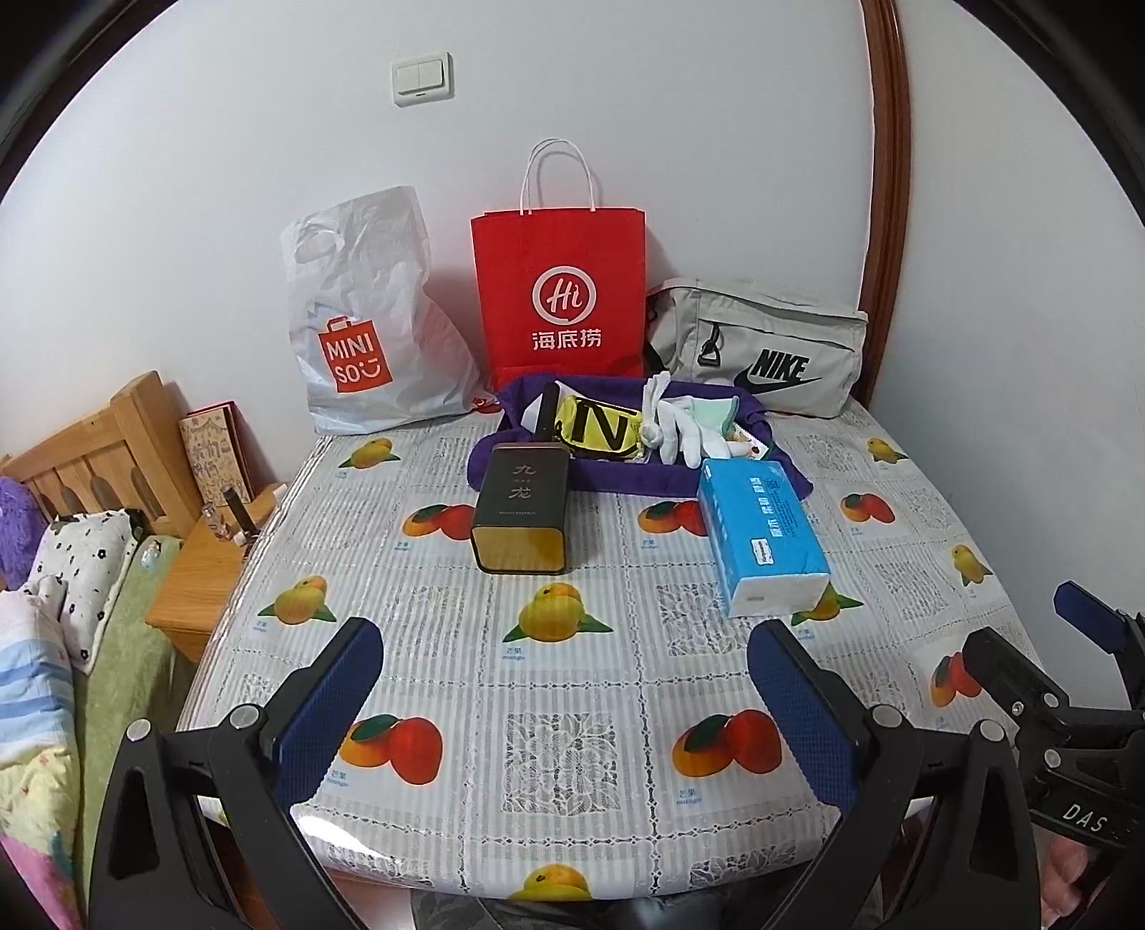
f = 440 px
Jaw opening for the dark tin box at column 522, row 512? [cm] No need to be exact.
8
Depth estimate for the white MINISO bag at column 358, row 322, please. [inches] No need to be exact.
18
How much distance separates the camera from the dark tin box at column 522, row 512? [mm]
368
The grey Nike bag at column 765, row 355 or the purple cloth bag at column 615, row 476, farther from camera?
grey Nike bag
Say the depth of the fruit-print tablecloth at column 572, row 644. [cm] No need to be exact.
34
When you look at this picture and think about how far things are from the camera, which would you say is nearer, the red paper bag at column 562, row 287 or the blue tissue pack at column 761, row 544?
blue tissue pack
